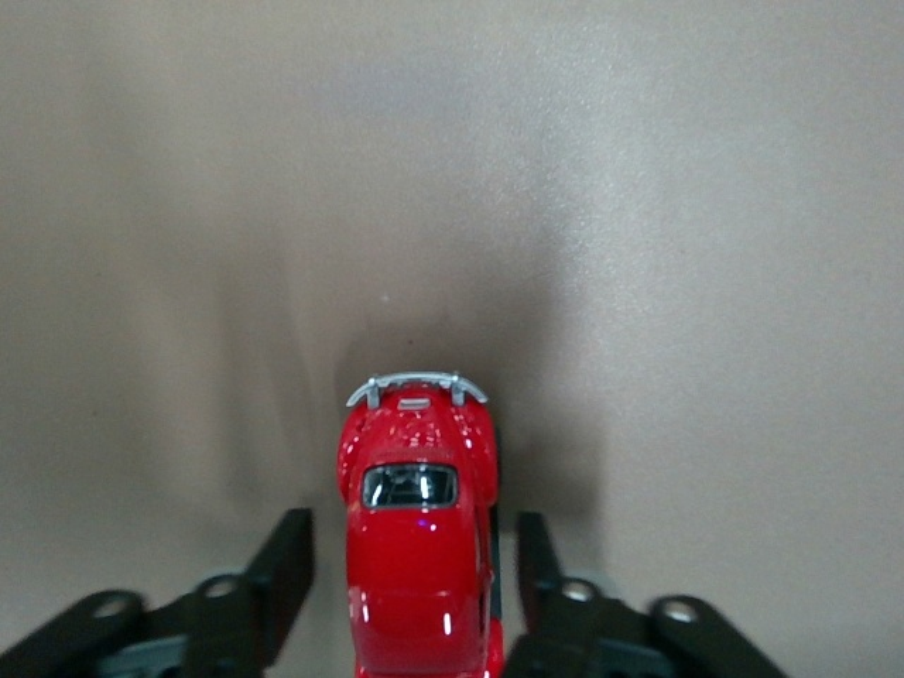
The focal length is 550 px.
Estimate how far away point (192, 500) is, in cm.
17.6
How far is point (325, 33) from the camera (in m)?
0.150
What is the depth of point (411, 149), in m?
0.154
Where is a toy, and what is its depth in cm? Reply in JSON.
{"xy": [415, 465], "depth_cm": 13.6}
